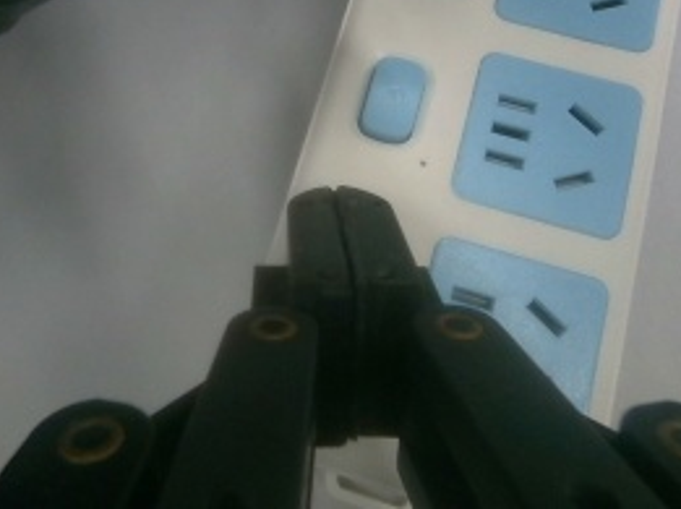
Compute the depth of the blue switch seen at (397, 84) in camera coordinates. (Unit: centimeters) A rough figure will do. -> 12
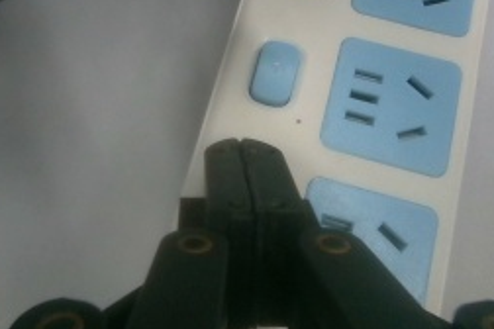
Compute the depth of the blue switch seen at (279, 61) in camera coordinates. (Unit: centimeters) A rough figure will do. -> 12
